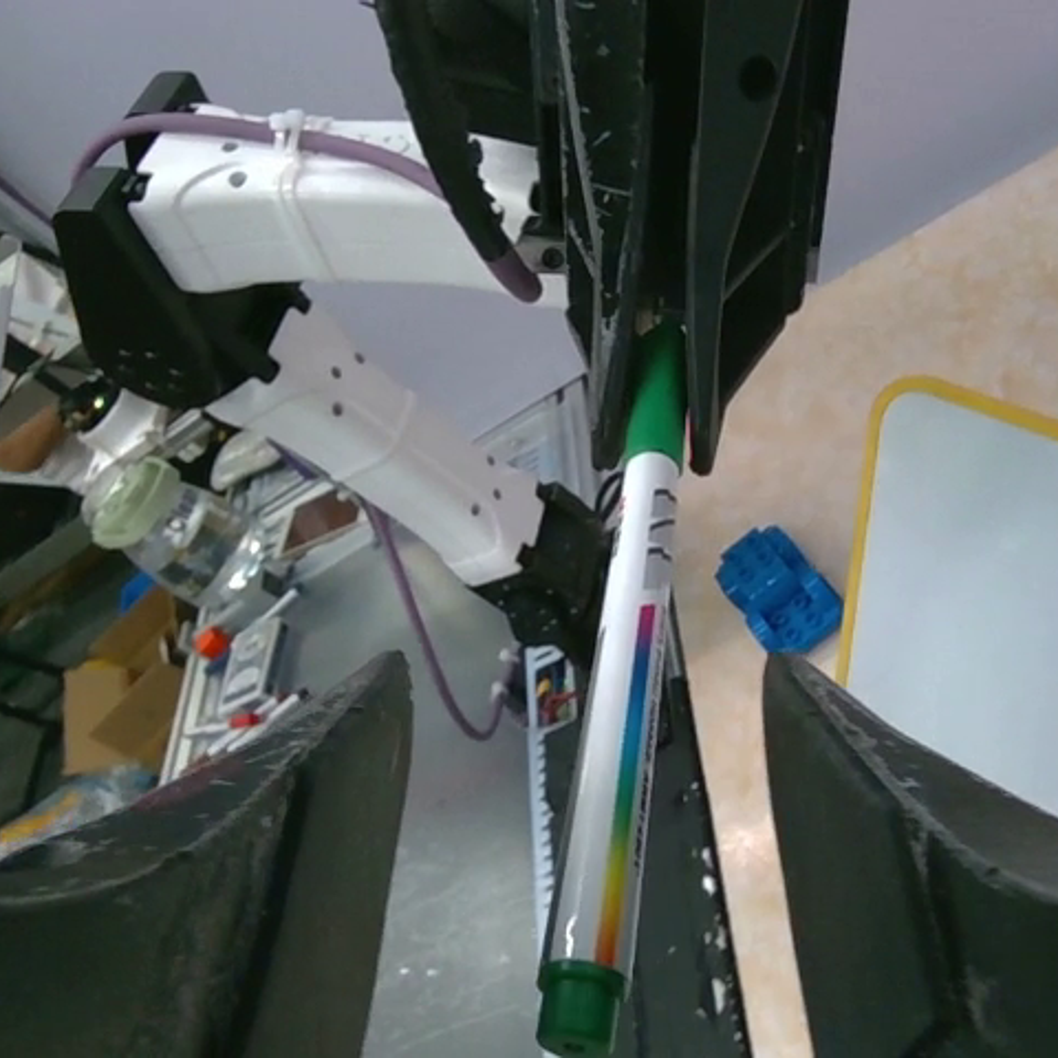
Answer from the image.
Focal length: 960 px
Input: Is the blue plastic brick car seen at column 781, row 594 less than 7.4 centimetres wide? Yes or no?
Output: yes
Input: Using the wrist camera's axes, express the position of the blue plastic brick car seen at column 781, row 594 relative to the marker seen at column 585, row 970 as left/right, up/down and forward/back distances. (in centimeters) Roughly is fine.
Output: right 11 centimetres, up 1 centimetre and forward 51 centimetres
